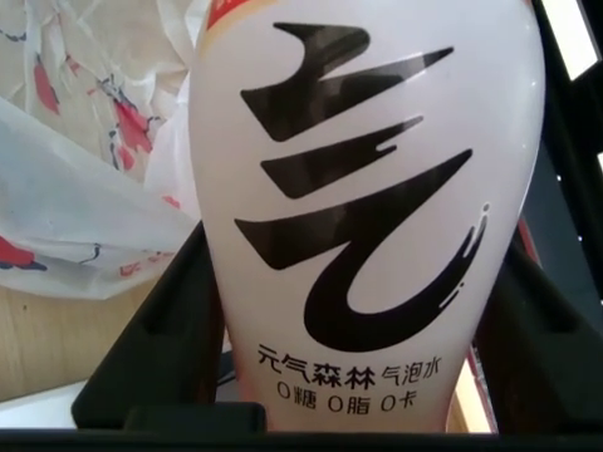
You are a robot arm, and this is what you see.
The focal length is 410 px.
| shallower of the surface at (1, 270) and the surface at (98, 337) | The surface at (1, 270) |
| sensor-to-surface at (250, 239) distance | 7.4 cm |
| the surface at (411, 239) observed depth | 6.9 cm |
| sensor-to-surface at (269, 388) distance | 9.0 cm |
